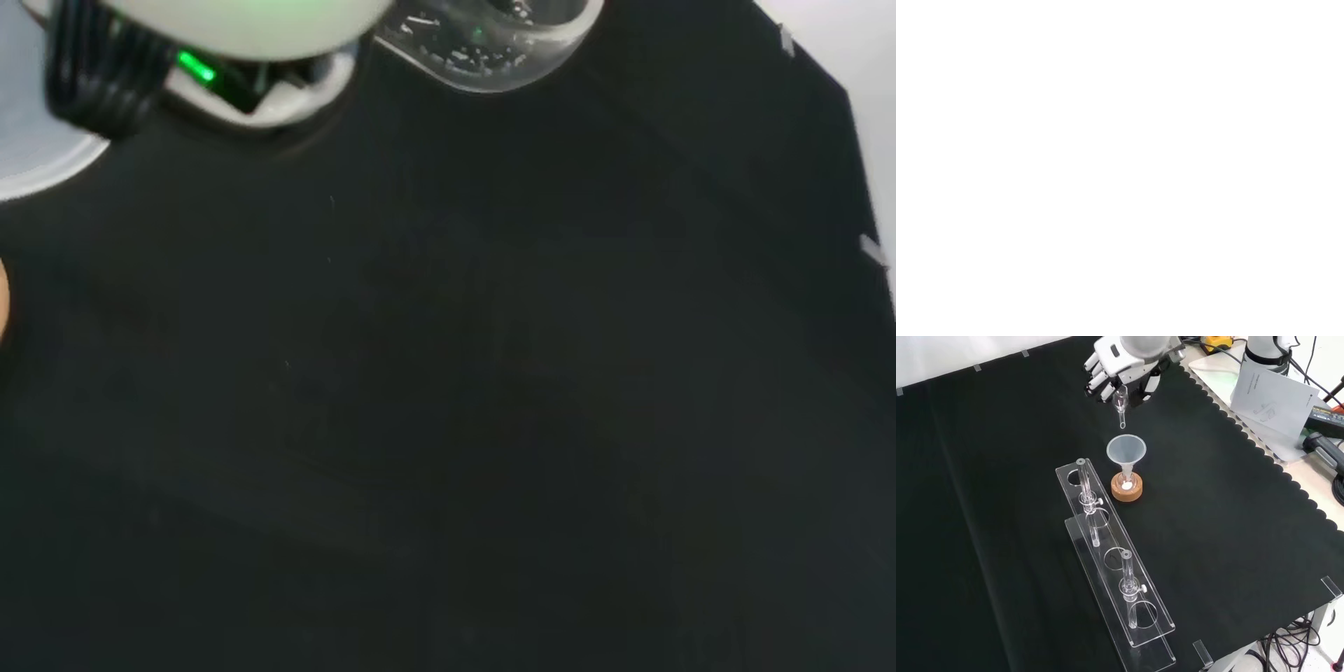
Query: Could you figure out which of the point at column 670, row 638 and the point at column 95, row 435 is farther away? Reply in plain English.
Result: The point at column 670, row 638 sits farther back.
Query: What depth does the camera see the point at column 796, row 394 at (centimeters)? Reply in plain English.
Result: Approximately 64 cm.
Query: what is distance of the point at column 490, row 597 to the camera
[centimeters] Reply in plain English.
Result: Looks like 40 cm.
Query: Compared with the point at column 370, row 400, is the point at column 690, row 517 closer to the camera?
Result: no
